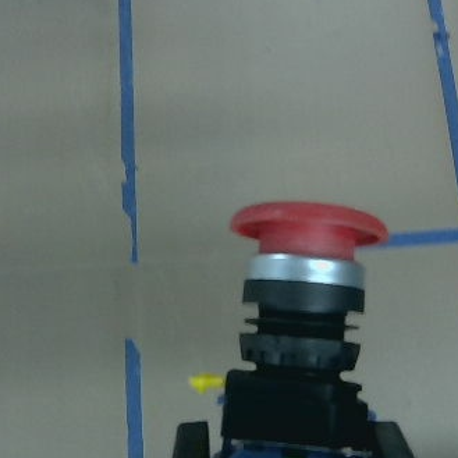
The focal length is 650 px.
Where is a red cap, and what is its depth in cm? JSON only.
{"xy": [295, 227], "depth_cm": 14.3}
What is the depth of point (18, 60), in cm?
50.2
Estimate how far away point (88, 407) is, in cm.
43.0
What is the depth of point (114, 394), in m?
0.43
